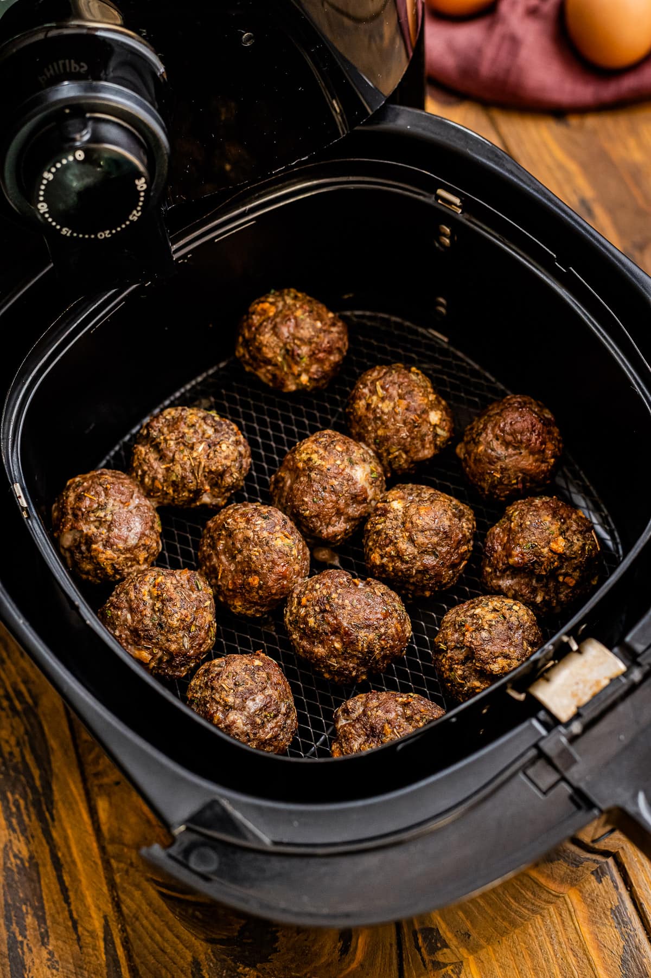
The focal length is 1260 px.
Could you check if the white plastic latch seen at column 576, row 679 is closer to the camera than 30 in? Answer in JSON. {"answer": true}
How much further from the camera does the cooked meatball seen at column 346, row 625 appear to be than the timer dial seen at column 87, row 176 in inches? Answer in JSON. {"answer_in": 3.7}
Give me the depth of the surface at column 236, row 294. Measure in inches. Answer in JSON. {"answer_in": 20.8}
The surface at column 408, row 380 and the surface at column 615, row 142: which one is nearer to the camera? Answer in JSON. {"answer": "surface at column 408, row 380"}
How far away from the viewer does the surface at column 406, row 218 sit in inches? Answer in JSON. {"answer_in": 19.8}
